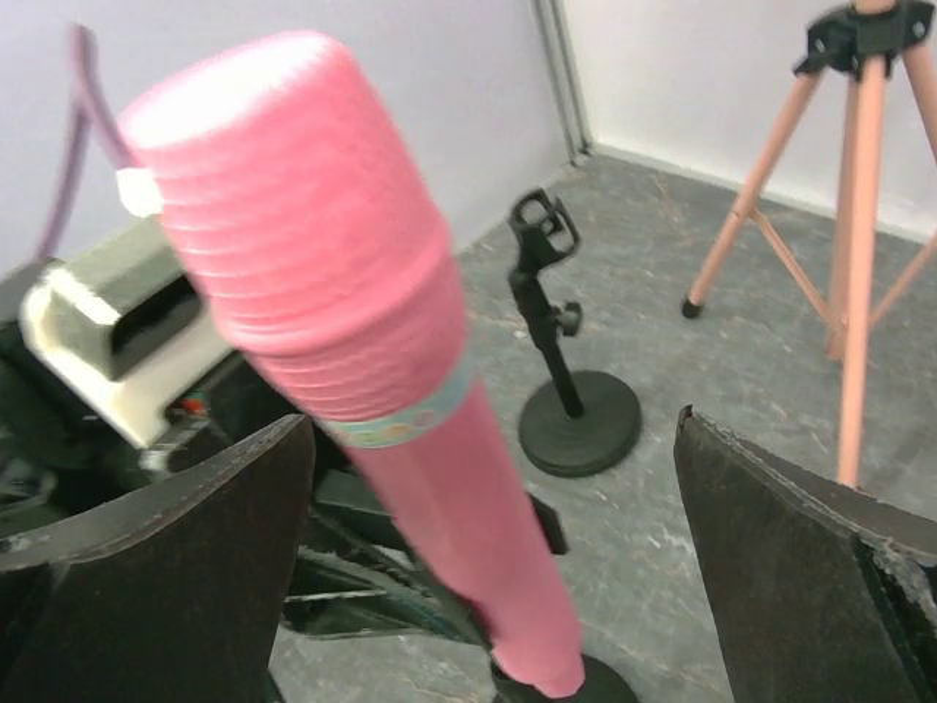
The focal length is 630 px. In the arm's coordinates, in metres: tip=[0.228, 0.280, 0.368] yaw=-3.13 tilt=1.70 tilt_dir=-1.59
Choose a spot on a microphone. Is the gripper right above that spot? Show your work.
Microphone: pixel (303, 220)
Spot straight below the gripper: (493, 424)
Gap right in the image: about -0.008 m
Gap up in the image: about -0.015 m (measured in the arm's xy plane; from this camera angle, the point appears above the landing spot)
Image right, in the arm's axes = (cos(yaw), sin(yaw)) = (cos(-3.13), sin(-3.13)) = (-1.000, -0.012)
Image up, in the arm's axes = (-sin(yaw), cos(yaw)) = (0.012, -1.000)
Move = gap right * image right + gap up * image up = -0.008 * (-1.000, -0.012) + (-0.015) * (0.012, -1.000) = (0.008, 0.015) m
Goal = tip + move = (0.228, 0.280) + (0.008, 0.015) = (0.236, 0.295) m
Length of the move = sqrt(0.008^2 + 0.015^2) = 0.017 m
Lined up (within 0.02 m)? 0.017 < 0.02, so yes
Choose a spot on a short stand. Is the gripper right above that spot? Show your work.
Short stand: pixel (579, 431)
Spot straight below the gripper: (493, 424)
Gap right in the image: about -0.025 m (measured in the arm's xy plane; from this camera angle, the point appears right of the landing spot)
Gap up in the image: about 0.265 m
Image right, in the arm's axes = (cos(yaw), sin(yaw)) = (cos(-3.13), sin(-3.13)) = (-1.000, -0.012)
Image up, in the arm's axes = (-sin(yaw), cos(yaw)) = (0.012, -1.000)
Move = gap right * image right + gap up * image up = -0.025 * (-1.000, -0.012) + 0.265 * (0.012, -1.000) = (0.028, -0.265) m
Goal = tip + move = (0.228, 0.280) + (0.028, -0.265) = (0.256, 0.015) m
Length of the move = sqrt(0.028^2 + (-0.265)^2) = 0.266 m
Lined up (within 0.02 m)? 0.266 >= 0.02, so no
